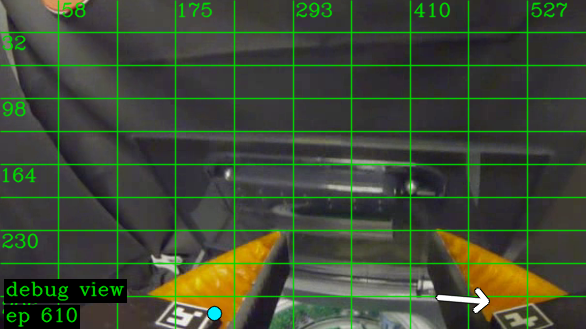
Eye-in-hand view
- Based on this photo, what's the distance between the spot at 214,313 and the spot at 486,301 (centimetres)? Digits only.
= 9.0
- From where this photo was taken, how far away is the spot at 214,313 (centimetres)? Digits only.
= 8.8
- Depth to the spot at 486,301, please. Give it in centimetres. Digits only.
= 8.4
